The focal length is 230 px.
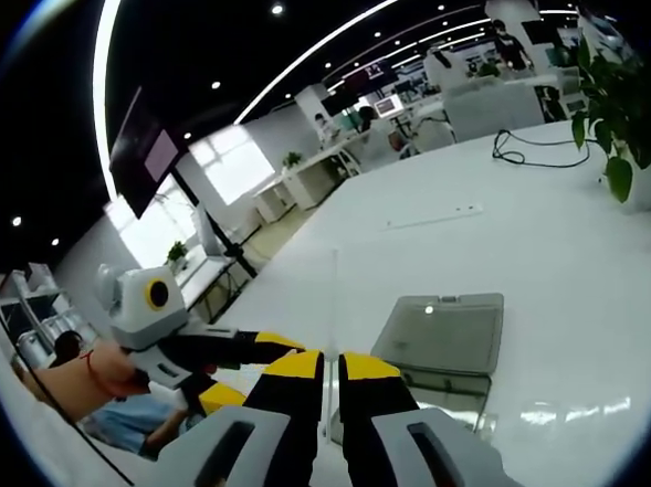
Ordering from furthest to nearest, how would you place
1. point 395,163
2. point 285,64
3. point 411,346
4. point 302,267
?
point 285,64 → point 395,163 → point 302,267 → point 411,346

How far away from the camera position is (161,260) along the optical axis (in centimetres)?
383.9

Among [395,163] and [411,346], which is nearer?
[411,346]

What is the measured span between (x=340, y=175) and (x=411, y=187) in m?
3.96

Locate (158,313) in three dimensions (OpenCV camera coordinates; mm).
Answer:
(-144, 59, 157)

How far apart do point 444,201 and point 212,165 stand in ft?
17.56

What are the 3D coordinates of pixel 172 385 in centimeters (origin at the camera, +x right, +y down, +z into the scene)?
(-10.4, 9.6, 11.1)

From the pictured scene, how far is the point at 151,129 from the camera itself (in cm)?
57.4

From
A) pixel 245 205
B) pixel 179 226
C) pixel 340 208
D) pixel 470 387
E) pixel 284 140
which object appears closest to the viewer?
pixel 470 387

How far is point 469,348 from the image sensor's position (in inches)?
8.46

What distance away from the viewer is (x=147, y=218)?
146.35 inches

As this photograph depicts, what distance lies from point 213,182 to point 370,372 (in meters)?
5.45

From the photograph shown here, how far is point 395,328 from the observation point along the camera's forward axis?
1.005ft

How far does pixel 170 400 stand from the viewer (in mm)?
107

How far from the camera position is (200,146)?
4.53 meters

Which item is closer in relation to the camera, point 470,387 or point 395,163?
point 470,387

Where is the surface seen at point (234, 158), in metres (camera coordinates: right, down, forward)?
(-2.177, -2.043, 5.057)

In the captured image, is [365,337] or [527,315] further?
[365,337]

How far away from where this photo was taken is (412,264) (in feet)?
1.43

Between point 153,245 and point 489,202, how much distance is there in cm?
506.2

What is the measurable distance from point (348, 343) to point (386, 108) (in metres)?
2.79

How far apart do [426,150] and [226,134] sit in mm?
4712

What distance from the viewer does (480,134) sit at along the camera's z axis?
2.646ft
